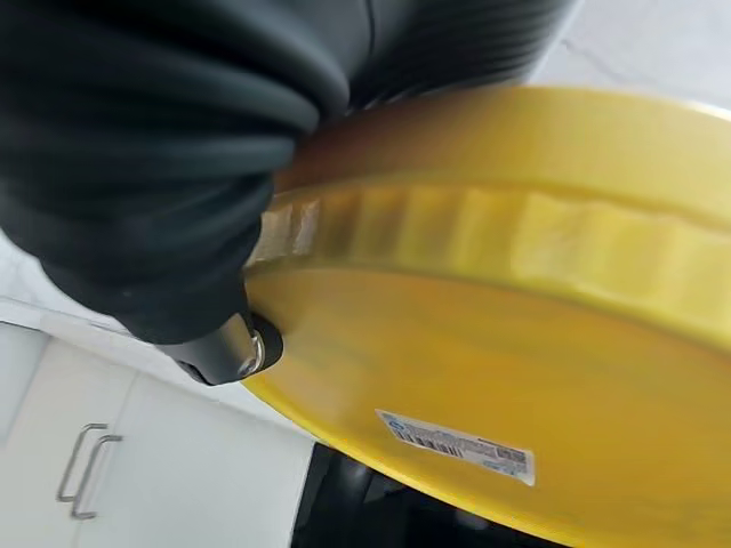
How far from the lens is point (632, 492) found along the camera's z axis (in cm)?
12.0

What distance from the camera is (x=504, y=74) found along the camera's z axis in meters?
0.07

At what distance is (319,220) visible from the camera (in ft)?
0.24

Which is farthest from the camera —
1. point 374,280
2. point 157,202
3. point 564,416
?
point 564,416

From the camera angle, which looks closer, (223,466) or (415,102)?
(415,102)

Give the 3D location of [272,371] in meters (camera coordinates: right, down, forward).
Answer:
(-0.031, 0.033, 0.148)

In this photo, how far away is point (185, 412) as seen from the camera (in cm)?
50.9

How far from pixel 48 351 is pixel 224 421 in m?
0.50

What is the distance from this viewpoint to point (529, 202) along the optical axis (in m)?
0.05

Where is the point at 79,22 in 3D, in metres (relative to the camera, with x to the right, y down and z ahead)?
(-0.028, -0.028, 0.037)

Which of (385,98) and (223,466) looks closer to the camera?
(385,98)

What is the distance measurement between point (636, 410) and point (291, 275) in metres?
0.08

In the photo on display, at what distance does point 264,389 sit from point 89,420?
588 millimetres

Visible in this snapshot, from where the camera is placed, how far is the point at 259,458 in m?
0.43

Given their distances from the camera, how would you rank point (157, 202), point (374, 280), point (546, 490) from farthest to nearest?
point (546, 490)
point (374, 280)
point (157, 202)

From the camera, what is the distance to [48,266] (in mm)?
59

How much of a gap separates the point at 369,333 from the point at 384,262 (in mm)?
36

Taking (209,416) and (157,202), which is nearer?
(157,202)

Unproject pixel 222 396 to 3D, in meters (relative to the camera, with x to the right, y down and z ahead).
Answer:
(-0.169, 0.142, 0.488)

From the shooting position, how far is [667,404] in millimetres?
73

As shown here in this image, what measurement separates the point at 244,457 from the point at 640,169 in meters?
0.48

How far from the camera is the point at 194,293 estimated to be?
6.6cm
